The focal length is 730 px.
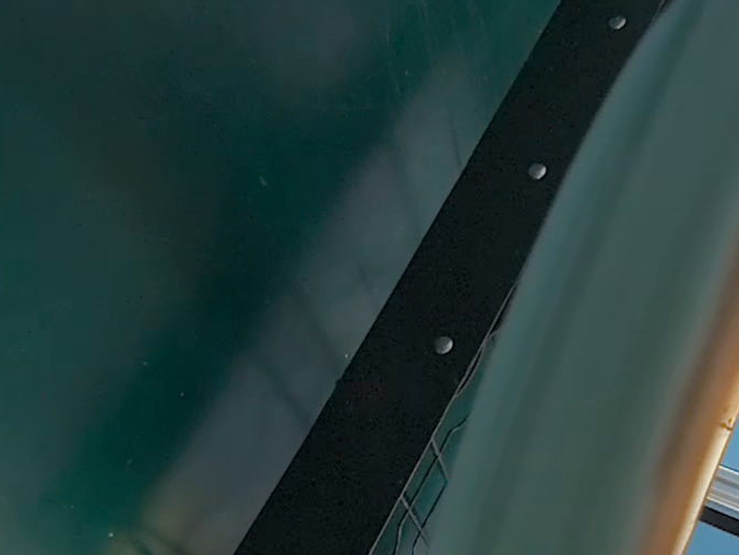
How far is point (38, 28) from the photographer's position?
20.1 centimetres

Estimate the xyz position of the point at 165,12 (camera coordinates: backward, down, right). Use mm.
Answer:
(-232, -65, -57)

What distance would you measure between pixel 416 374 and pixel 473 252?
0.06 meters

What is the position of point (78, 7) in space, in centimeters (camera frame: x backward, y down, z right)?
(-20.9, -6.0, -7.3)

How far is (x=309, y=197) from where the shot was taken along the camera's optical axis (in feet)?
1.01

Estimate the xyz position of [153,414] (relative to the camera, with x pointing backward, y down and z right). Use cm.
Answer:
(-26.0, 4.7, -7.6)

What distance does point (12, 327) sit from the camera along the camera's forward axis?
208 millimetres

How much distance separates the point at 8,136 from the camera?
199mm

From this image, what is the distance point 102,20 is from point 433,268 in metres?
0.17

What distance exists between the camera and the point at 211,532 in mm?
304

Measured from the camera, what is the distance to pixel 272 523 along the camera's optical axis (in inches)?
10.99

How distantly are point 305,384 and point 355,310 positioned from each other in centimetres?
4.4

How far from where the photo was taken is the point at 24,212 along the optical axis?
206mm

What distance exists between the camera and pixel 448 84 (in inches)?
14.99

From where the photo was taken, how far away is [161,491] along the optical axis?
0.27 m
